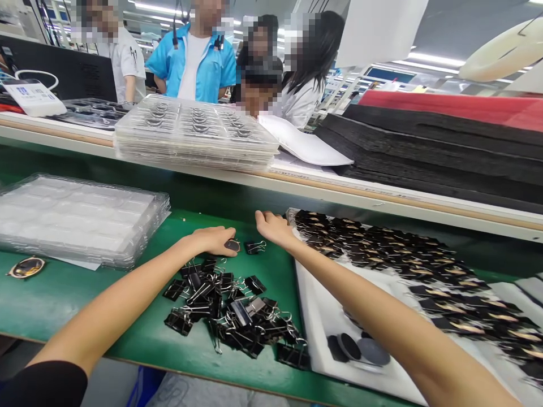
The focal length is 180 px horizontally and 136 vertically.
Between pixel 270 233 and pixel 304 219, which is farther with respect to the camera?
pixel 304 219

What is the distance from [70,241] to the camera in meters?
0.22

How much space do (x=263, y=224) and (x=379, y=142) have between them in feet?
0.91

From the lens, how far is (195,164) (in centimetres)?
25.3

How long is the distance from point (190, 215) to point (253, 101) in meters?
0.86

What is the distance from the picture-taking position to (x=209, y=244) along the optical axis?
0.32m

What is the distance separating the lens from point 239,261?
1.370ft

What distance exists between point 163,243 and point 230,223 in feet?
0.69

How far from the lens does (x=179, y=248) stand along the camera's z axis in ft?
0.91

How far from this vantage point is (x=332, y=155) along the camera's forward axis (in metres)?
0.46

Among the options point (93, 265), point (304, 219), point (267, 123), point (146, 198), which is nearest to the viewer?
point (93, 265)

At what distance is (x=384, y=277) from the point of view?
1.738ft

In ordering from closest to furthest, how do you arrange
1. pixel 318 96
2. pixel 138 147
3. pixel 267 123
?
1. pixel 138 147
2. pixel 267 123
3. pixel 318 96

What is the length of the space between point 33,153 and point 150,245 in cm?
77.6

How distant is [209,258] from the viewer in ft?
1.22

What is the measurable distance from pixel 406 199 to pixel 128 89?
161.8cm

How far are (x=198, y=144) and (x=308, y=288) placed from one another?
39.8cm

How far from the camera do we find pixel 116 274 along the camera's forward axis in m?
0.26

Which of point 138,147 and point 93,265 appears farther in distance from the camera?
point 93,265

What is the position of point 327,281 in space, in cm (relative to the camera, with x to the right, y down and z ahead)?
(8.4, 16.9, 33.9)

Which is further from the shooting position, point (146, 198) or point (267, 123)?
point (267, 123)

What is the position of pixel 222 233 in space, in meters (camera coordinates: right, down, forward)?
(-0.100, 0.087, 0.372)

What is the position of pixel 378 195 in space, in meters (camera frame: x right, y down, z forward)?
(0.183, -0.020, 0.419)
